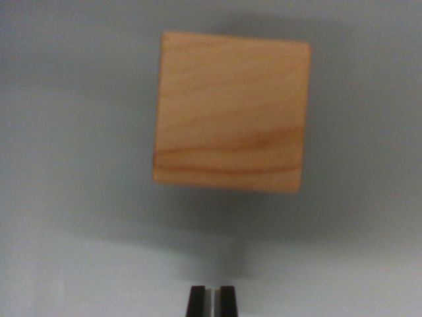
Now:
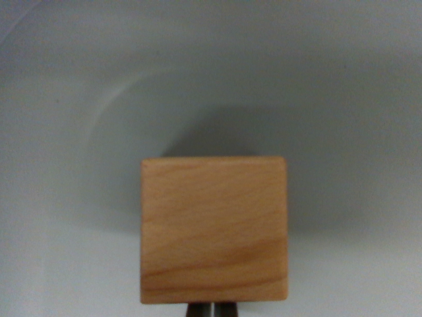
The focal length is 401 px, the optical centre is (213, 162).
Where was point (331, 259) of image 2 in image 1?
[335, 88]
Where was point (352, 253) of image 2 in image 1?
[356, 82]
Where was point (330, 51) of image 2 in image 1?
out of view
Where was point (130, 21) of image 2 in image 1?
out of view
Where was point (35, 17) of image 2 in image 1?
out of view
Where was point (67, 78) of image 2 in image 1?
out of view
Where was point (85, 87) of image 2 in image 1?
out of view
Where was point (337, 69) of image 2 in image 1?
out of view
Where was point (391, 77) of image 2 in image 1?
out of view
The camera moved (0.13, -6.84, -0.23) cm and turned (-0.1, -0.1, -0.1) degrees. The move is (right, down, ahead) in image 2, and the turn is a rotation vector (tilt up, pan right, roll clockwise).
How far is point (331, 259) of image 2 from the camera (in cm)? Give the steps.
In image 1: (335, 88)
Lens distortion: small
Without the rotation = (335, 88) rotated by (0.1, 0.1, 0.1) degrees = (336, 87)
Shift in y = 87 - 259 = -172 px
Pixels from centre = 87 - 162 = -75 px
Depth = (focal length · move down - pixels from centre · move ahead) / shift = (401 · (-6.84) - (-75) · (-0.23)) / (-172) = (-2742.84 - 17.25) / (-172) = -2760.09 / (-172) = 16.0 cm
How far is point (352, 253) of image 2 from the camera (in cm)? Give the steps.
In image 1: (356, 82)
Lens distortion: small
Without the rotation = (356, 82) rotated by (0.1, 0.1, 0.1) degrees = (357, 81)
Shift in y = 81 - 253 = -172 px
Pixels from centre = 81 - 162 = -81 px
Depth = (focal length · move down - pixels from centre · move ahead) / shift = (401 · (-6.84) - (-81) · (-0.23)) / (-172) = (-2742.84 - 18.63) / (-172) = -2761.47 / (-172) = 16.1 cm
